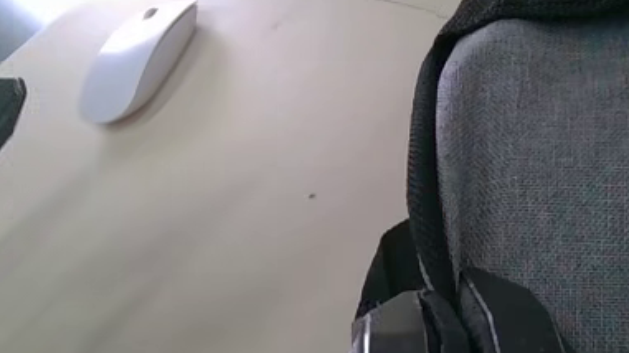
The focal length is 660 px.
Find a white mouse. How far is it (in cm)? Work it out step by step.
Pixel: (142, 51)
Endpoints: (94, 122), (175, 0)
Span in pixels = sqrt((175 - 94)**2 + (122 - 0)**2) = 146 px
True span ~ 9.9 cm
Depth = focal length * true span / span in pixels = 660 * 9.9 / 146 = 44.8 cm
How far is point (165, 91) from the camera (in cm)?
40.7
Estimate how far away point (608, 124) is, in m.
0.115
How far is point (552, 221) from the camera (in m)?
0.108
